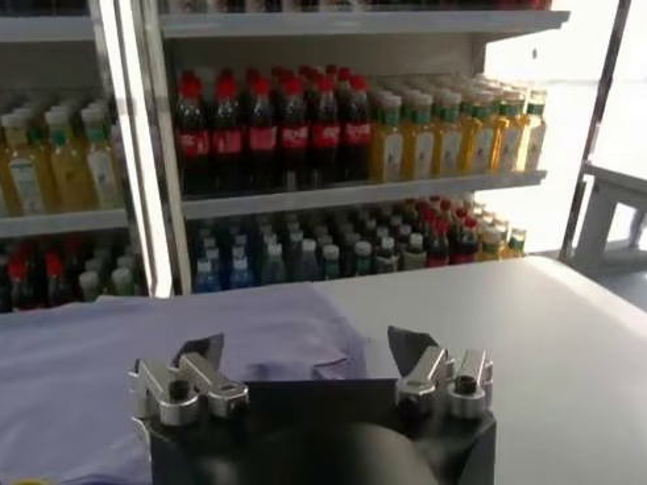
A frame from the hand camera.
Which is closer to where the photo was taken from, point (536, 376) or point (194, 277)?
point (536, 376)

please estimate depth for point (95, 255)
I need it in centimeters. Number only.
102.3

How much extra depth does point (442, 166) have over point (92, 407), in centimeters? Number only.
74.6

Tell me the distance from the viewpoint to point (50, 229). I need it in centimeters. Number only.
83.5

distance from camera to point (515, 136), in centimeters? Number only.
105.1

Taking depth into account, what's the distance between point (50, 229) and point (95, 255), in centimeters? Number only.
19.7

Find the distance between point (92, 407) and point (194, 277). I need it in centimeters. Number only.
72.1

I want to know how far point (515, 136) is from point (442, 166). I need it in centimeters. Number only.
19.4

